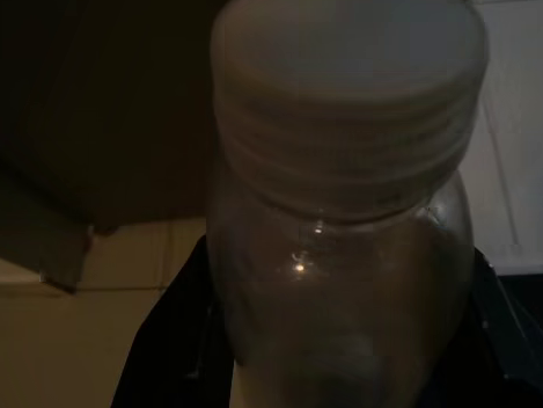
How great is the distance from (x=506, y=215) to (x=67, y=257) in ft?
2.367

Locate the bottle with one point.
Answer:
[339, 225]

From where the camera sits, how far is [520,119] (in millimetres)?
804

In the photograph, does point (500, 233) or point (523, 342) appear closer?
point (523, 342)

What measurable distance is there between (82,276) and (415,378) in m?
0.836

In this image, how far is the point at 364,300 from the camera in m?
0.068

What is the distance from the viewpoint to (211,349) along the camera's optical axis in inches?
2.75

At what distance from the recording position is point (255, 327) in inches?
2.88

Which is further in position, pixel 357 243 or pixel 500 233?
pixel 500 233

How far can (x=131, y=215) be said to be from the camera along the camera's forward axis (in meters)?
0.797

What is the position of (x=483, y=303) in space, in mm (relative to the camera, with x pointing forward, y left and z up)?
(69, -32, -15)

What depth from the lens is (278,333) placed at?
72mm

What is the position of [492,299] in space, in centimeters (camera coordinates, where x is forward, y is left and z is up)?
(6.9, -3.3, -1.4)

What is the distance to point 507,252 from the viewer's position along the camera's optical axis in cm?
72.3

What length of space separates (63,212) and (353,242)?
78.6 centimetres

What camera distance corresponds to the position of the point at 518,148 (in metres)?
0.786
